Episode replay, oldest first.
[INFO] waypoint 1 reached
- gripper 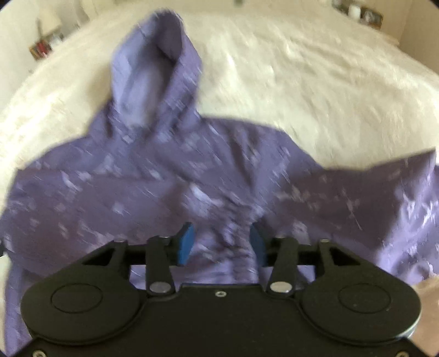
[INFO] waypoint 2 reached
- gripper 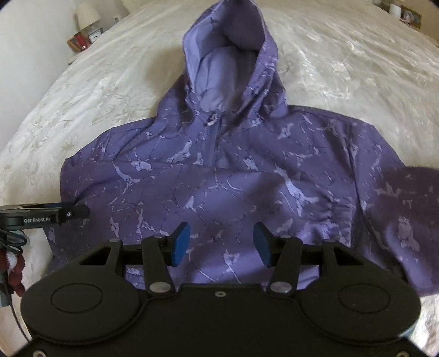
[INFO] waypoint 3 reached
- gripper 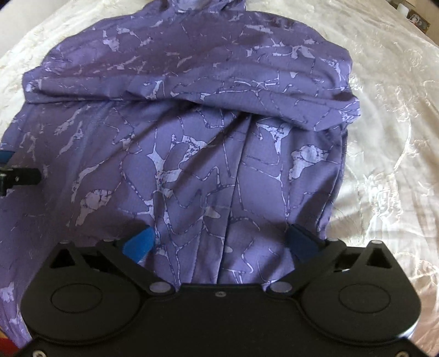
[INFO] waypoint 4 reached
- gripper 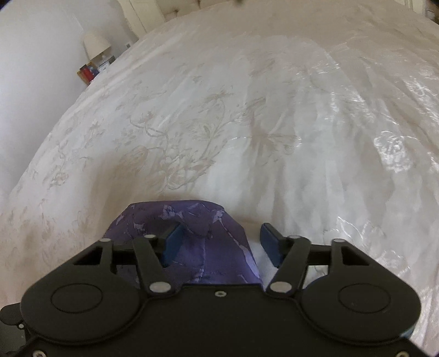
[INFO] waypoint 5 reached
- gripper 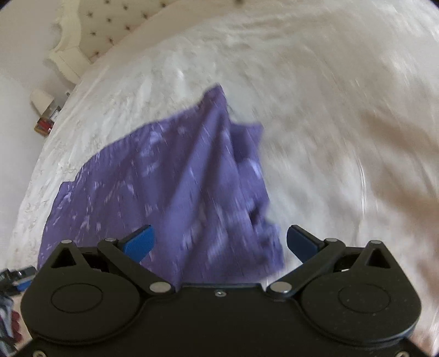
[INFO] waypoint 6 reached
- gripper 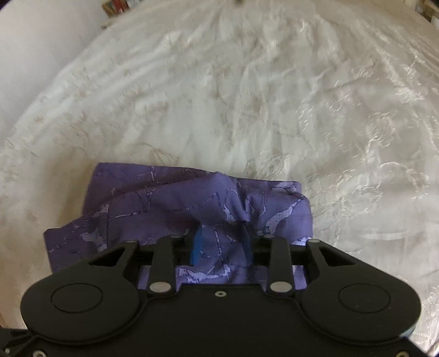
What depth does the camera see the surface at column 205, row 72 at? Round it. About 11 inches
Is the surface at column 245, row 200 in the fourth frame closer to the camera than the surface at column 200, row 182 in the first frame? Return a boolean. True
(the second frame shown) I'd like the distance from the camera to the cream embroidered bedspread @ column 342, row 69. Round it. About 10 inches
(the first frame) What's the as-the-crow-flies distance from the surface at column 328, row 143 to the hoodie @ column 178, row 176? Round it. About 7 inches
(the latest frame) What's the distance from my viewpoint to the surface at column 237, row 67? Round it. About 10 inches
